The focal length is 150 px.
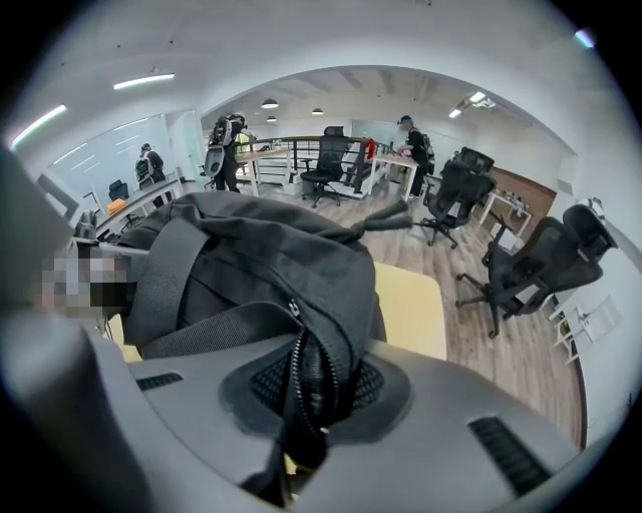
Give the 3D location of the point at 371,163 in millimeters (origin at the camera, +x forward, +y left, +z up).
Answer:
(2734, -992, 1930)

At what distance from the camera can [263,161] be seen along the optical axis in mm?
3058

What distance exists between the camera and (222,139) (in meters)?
1.588

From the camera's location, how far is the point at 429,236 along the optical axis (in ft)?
5.934

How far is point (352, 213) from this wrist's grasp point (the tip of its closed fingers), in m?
2.227

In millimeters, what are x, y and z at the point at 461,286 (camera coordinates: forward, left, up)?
(1189, -1391, -286)

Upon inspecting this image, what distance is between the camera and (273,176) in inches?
122.94

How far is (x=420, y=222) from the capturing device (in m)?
1.957

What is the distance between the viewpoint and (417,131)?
2233mm

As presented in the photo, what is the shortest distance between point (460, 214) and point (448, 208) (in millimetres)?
167

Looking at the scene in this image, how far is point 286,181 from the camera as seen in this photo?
262.9 centimetres

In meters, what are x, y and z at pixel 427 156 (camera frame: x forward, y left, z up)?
(2.372, -2.126, 2.057)

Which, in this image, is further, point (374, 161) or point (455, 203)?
point (374, 161)

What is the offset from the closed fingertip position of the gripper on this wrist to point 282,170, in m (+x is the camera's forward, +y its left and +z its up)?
(2.875, 0.889, 1.956)

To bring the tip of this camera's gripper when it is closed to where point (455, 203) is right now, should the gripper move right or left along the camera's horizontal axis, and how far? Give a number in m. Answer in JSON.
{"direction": "right", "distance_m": 1.395}

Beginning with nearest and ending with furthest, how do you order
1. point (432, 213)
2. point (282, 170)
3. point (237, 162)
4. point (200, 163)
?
point (432, 213) < point (237, 162) < point (282, 170) < point (200, 163)

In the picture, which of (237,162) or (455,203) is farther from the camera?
(237,162)

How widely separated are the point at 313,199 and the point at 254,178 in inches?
41.73

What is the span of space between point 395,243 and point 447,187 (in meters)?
0.829

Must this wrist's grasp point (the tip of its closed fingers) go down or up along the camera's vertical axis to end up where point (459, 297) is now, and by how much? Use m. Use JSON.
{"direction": "down", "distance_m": 0.314}

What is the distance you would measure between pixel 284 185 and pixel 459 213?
109.64 inches

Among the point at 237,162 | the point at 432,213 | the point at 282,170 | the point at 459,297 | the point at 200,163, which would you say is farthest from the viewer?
the point at 200,163

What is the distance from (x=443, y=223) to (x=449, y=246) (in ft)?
1.463

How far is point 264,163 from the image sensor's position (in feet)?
10.079

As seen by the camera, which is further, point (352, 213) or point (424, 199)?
point (352, 213)

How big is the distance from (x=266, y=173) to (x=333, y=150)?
1873 mm

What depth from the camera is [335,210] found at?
2.217m
